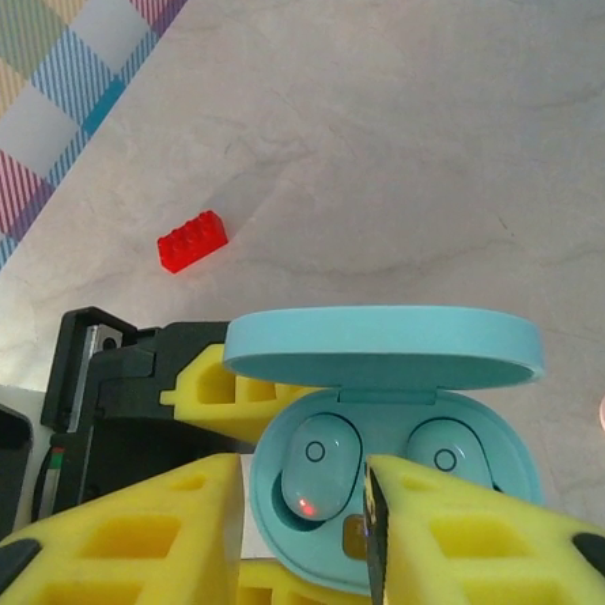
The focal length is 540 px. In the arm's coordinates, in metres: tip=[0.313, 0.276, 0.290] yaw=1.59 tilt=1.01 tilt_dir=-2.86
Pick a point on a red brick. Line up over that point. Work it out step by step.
Red brick: pixel (193, 241)
Spot straight below the gripper: (332, 492)
Error right in the picture ~ -0.211 m
Error up in the picture ~ 0.255 m
Picture right, in the arm's axes = (cos(yaw), sin(yaw)) = (cos(1.59), sin(1.59)) = (-0.019, 1.000)
Picture up, in the arm's axes = (-sin(yaw), cos(yaw)) = (-1.000, -0.019)
Move = error right * picture right + error up * picture up = -0.211 * (-0.019, 1.000) + 0.255 * (-1.000, -0.019) = (-0.251, -0.216) m
Target = tip + move = (0.313, 0.276) + (-0.251, -0.216) = (0.062, 0.060) m
Distance to move = sqrt((-0.251)**2 + (-0.216)**2) = 0.331 m
Already lined up (within 0.02 m)? 0.331 >= 0.02, so no
